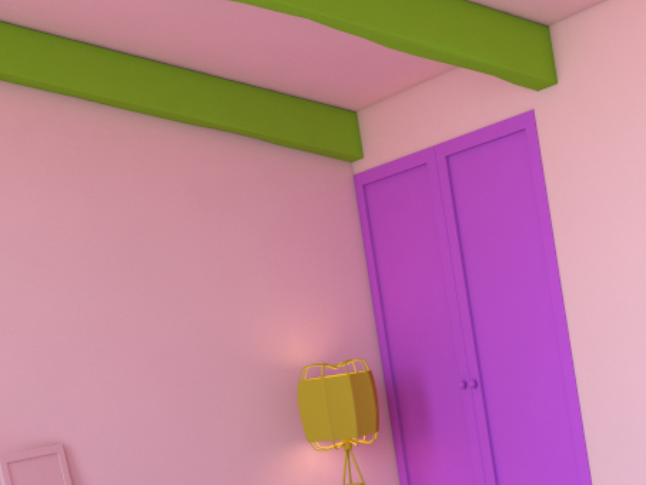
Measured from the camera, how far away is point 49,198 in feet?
22.1

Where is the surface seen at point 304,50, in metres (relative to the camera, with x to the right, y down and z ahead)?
(-0.10, -1.00, 6.71)

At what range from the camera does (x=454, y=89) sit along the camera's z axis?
6831mm

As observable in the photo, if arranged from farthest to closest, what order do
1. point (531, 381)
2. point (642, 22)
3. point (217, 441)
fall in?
point (217, 441), point (531, 381), point (642, 22)

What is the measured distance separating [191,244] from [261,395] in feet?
3.12

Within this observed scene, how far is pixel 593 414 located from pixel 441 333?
4.10ft

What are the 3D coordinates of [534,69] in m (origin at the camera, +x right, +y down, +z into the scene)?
(1.00, -0.82, 6.09)

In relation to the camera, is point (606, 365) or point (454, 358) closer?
point (606, 365)

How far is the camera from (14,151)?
262 inches

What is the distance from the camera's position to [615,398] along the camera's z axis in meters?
5.98

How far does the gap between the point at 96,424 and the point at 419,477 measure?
1985mm

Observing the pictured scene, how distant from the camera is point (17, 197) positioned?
6.64 metres

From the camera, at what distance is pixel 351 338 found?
7554 mm

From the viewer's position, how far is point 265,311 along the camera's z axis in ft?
23.9

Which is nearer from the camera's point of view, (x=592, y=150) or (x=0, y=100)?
(x=592, y=150)

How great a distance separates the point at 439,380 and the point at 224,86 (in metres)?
2.07

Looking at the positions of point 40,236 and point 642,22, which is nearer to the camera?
point 642,22

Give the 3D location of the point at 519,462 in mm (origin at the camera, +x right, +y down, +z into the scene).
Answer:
(1036, 1162, 6640)

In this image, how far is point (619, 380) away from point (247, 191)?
2.48 metres

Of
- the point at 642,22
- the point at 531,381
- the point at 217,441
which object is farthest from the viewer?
the point at 217,441

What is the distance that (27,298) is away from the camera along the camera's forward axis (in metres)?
6.58

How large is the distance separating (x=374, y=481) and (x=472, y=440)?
2.73 ft

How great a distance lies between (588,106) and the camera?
19.7 feet
